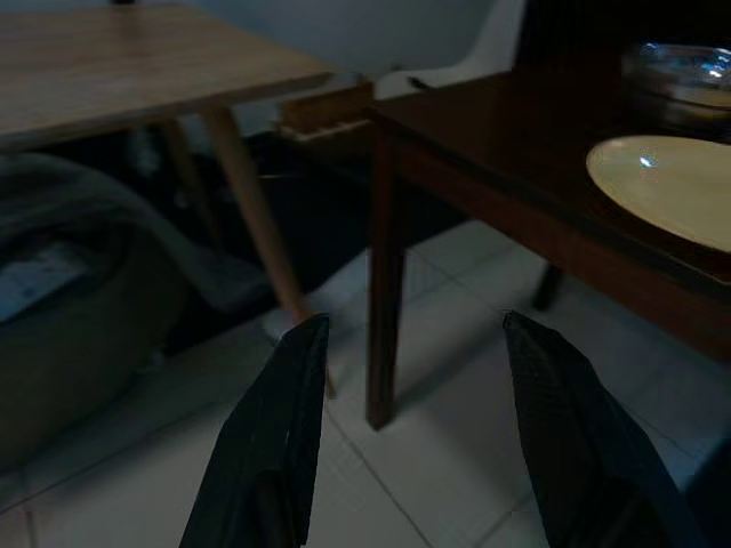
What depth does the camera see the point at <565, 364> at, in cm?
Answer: About 8.1 centimetres.
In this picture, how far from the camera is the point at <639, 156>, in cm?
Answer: 42.5 centimetres.
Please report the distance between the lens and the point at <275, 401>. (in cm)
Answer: It's about 7.5 centimetres away.
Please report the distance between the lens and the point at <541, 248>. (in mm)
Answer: Approximately 446 millimetres.
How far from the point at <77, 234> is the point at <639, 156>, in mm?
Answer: My estimate is 880 millimetres.
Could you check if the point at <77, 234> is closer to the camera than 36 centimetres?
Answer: nope
